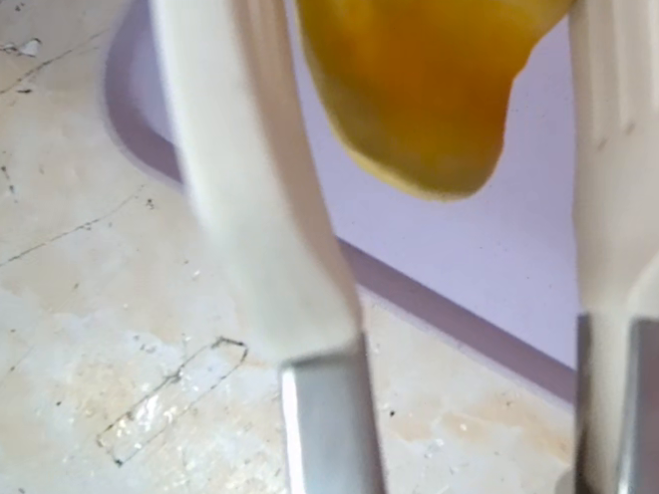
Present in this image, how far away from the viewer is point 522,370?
212 mm

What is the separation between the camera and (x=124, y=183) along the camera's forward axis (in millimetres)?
259

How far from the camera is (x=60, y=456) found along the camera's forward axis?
266 millimetres

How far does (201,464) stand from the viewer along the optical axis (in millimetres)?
250

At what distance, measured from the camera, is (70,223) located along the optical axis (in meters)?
0.27

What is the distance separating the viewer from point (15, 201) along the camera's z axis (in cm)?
27.2

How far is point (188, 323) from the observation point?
25.2 cm

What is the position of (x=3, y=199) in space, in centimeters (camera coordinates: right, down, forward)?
(-11.0, -1.8, 27.3)

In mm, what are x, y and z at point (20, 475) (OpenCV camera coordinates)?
(-97, 69, 270)

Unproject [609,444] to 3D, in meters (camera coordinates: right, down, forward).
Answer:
(0.028, 0.018, 0.065)

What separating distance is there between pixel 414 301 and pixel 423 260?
1.3cm

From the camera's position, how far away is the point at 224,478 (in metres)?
0.25

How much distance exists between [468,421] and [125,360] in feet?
0.39

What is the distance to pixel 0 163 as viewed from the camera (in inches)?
10.78
